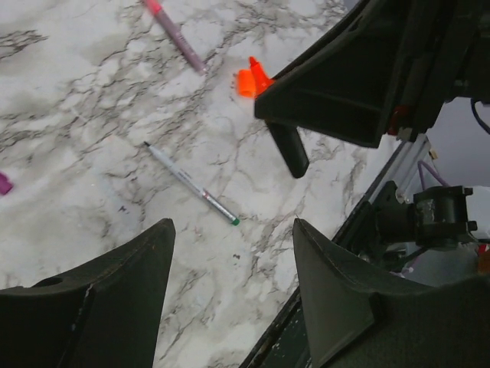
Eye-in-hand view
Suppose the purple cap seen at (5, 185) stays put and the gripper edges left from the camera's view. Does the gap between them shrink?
yes
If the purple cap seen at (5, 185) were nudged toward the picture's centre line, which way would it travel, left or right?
right
